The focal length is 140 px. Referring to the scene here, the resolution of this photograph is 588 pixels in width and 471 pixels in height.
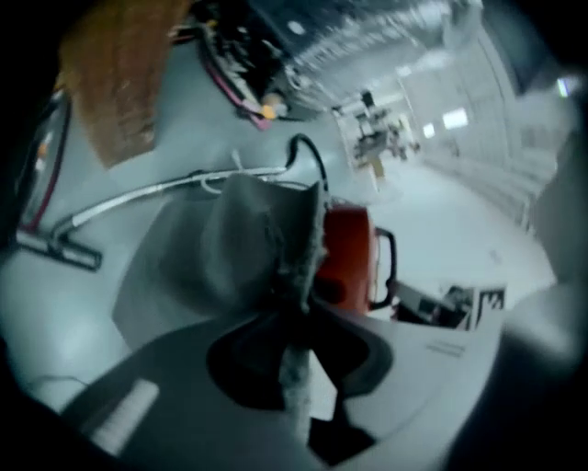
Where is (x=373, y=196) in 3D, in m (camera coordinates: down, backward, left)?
(-0.748, -2.403, -1.542)

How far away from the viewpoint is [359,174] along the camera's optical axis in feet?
7.853

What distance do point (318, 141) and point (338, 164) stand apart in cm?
42.8

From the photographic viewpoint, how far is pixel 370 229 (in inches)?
5.97

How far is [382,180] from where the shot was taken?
2801 millimetres

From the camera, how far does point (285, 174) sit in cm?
66.8

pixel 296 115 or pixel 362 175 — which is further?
pixel 362 175

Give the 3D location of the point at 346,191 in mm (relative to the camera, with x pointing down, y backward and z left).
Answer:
(-489, -1464, -602)

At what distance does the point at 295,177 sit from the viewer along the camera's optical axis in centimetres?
73.2

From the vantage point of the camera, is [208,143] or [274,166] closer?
[208,143]

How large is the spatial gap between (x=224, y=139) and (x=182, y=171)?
0.210 metres

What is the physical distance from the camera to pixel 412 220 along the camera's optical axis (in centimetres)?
149.2

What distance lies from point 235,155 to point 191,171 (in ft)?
0.598

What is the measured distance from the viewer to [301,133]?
0.747 m

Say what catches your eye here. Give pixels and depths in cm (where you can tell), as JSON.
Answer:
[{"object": "bag", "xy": [239, 248]}, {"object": "vacuum", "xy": [350, 253], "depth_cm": 14.0}]

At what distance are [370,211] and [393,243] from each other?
2.400 m

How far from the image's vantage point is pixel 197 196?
1.186ft

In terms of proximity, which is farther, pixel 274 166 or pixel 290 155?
pixel 290 155
